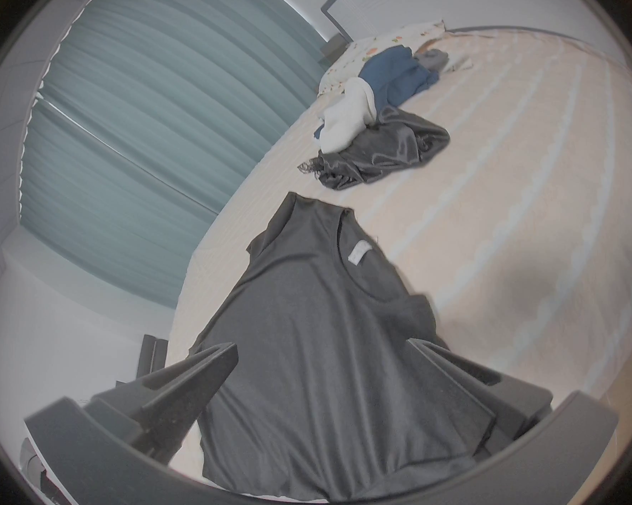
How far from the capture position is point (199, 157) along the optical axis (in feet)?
4.043

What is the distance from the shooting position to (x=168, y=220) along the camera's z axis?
1436 millimetres

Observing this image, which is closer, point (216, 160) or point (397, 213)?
point (397, 213)

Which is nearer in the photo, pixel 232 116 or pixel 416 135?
pixel 416 135

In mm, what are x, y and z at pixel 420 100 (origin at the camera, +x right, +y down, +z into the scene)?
(225, -328, 293)

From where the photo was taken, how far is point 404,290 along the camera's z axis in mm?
169

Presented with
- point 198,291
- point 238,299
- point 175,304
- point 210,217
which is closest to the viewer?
point 238,299

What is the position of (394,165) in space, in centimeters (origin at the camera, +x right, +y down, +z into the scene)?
(11.6, -12.8, 24.5)

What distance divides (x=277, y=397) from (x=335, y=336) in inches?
5.07

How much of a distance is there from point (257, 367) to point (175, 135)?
5.486 feet

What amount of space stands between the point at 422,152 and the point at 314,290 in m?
0.253

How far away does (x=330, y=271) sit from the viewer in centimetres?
25.3

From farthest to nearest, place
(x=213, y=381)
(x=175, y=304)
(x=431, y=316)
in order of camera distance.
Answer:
(x=175, y=304) > (x=431, y=316) > (x=213, y=381)

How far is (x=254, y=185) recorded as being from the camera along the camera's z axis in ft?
2.807

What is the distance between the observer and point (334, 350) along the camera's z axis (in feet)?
0.636

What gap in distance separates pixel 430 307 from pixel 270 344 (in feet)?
0.769

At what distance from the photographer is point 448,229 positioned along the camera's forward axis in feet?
0.555

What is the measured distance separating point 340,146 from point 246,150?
1.339 m

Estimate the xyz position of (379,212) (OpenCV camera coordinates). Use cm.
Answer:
(8.8, -5.6, 24.6)

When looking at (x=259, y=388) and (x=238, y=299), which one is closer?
(x=259, y=388)

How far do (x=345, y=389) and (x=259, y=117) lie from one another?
163.7 cm

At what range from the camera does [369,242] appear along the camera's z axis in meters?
0.231

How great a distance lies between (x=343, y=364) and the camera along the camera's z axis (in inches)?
7.00
